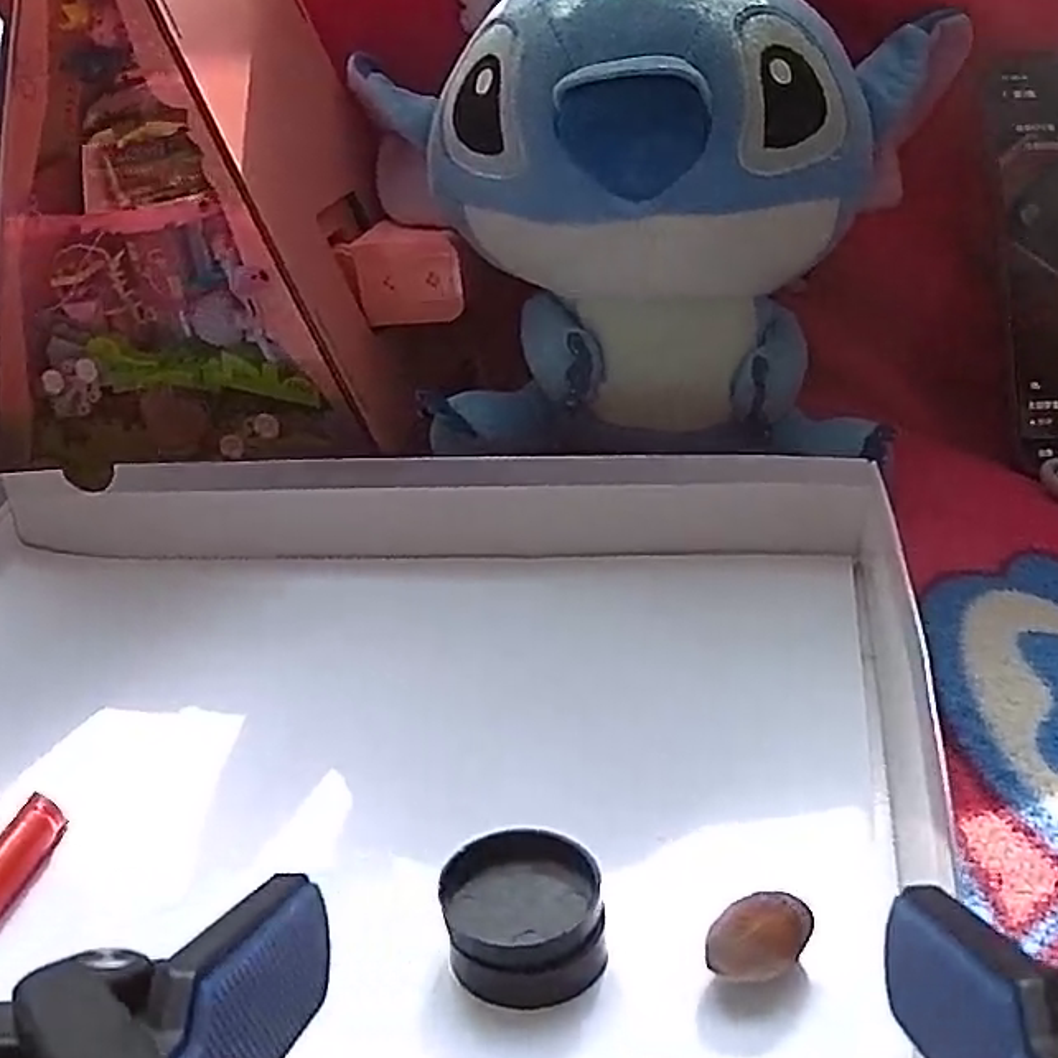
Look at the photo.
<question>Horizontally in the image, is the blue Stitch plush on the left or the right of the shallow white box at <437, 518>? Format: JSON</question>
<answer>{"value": "right"}</answer>
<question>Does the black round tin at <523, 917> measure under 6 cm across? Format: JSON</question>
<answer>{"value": true}</answer>
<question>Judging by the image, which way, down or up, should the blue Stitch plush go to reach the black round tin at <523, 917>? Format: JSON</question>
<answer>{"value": "down"}</answer>
